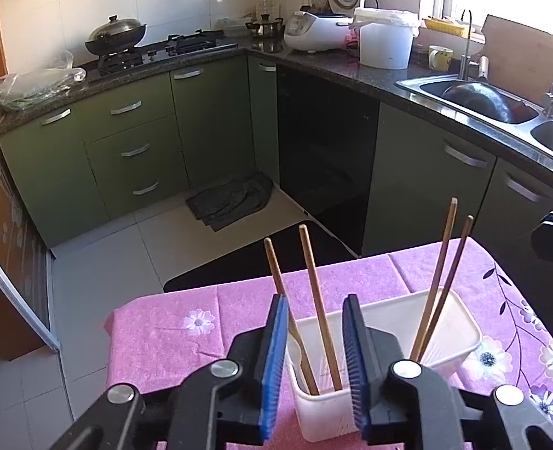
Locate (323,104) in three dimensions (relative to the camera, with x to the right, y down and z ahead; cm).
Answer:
(16.5, -43.8, 116.8)

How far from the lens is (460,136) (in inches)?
28.11

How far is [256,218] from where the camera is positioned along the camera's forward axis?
5.665ft

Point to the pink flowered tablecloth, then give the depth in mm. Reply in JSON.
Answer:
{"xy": [185, 341], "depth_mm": 399}

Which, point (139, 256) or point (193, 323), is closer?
point (193, 323)

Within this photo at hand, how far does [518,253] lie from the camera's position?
2.213ft

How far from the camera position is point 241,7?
1.832m

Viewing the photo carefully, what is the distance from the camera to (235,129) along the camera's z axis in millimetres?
1742

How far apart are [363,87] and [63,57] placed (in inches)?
58.91

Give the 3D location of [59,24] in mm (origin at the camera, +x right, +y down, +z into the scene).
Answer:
(-1230, -1075, 1321)

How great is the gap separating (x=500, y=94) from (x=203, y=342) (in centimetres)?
108.3

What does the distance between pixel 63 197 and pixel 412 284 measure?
1.585 meters

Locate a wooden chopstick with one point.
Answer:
[317,303]

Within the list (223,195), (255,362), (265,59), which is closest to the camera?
(255,362)

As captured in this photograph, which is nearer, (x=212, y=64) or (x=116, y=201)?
(x=212, y=64)

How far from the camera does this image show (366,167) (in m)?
1.104

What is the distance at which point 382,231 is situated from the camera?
1168 millimetres

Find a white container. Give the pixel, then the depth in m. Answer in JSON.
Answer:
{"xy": [448, 330], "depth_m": 0.234}

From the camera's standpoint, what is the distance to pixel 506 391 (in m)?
0.060

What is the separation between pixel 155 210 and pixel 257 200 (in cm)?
57.3
